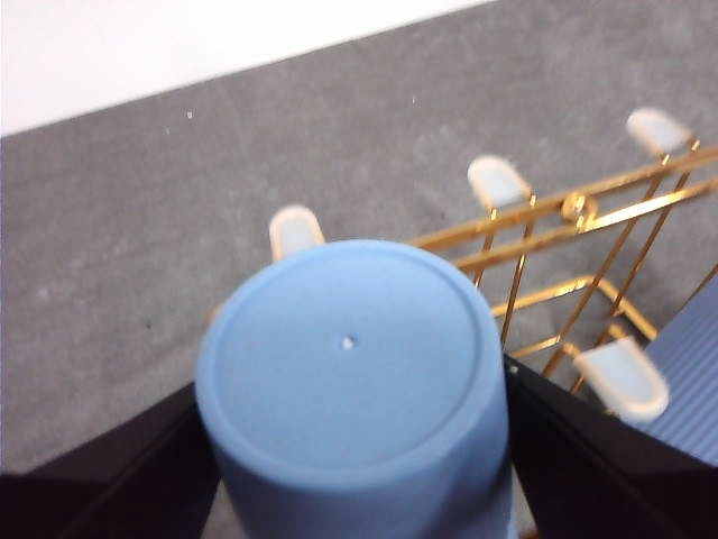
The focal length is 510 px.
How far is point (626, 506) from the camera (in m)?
0.08
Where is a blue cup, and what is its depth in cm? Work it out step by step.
Position in the image: (352, 393)
Edge pixels: (196, 391), (504, 388)
Size in the image = √((504 - 196)² + (391 - 388)²) = 308 px
True size ≈ 5.3 cm
Depth = focal length × true size / size in the image = 510 × 5.3 / 308 = 8.8 cm
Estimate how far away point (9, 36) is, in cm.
43.6
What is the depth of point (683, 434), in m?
0.22
